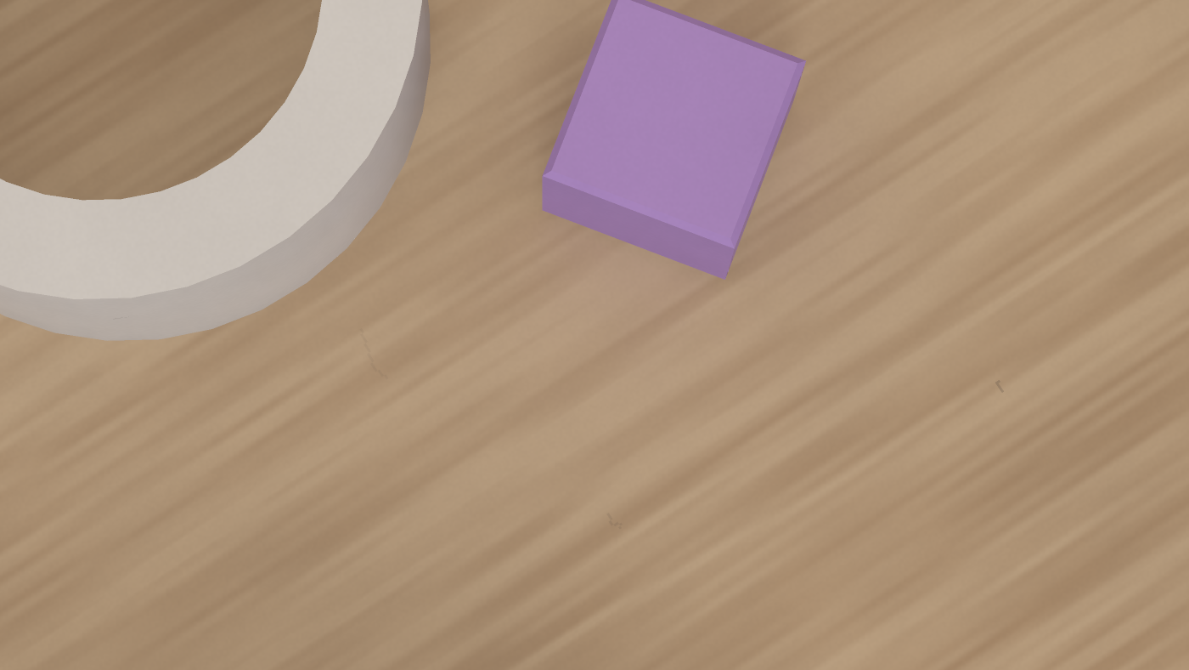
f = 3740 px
Operator: What's the camera's distance to the block at (670, 134)?
Robot: approximately 647 millimetres
Operator: From this vantage point, how far off is the point at (111, 52)?
Robot: approximately 684 millimetres
Operator: Can you measure the point at (111, 52) to the block at (670, 134)?
Robot: approximately 110 millimetres
Operator: Let me know whether the point at (894, 209) is farther from the camera than 1000 millimetres.
Robot: no
Operator: The point at (342, 159) — depth?
Robot: approximately 633 millimetres
Operator: what is distance of the point at (626, 100) to the camera
Robot: approximately 648 millimetres
